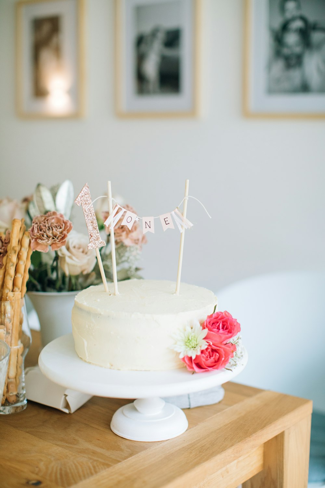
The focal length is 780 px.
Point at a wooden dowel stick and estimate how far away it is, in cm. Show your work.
Pixel: (181, 239)
Opposite edges: (176, 293), (187, 179)
Apparent span = √((187 - 176)² + (293 - 179)²) = 115 px
Actual span ≈ 16.5 cm
Distance = focal length · actual span / apparent span = 780 · 16.5 / 115 = 111.9 cm
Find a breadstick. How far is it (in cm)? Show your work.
Pixel: (14, 334)
Opposite edges: (11, 392), (16, 291)
Apparent span = √((16 - 11)² + (392 - 291)²) = 101 px
Actual span ≈ 15.2 cm
Distance = focal length · actual span / apparent span = 780 · 15.2 / 101 = 117.4 cm
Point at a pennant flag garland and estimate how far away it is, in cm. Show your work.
Pixel: (148, 220)
Opposite edges: (107, 218), (192, 224)
Apparent span = √((192 - 107)² + (224 - 218)²) = 85 px
Actual span ≈ 12.5 cm
Distance = focal length · actual span / apparent span = 780 · 12.5 / 85 = 114.7 cm
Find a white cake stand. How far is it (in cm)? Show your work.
Pixel: (132, 386)
Opposite edges: (40, 367), (231, 379)
Apparent span = √((231 - 40)² + (379 - 367)²) = 191 px
Actual span ≈ 26.2 cm
Distance = focal length · actual span / apparent span = 780 · 26.2 / 191 = 107.0 cm
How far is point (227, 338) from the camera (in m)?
1.05
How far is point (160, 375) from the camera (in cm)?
104.9
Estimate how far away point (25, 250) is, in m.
1.18
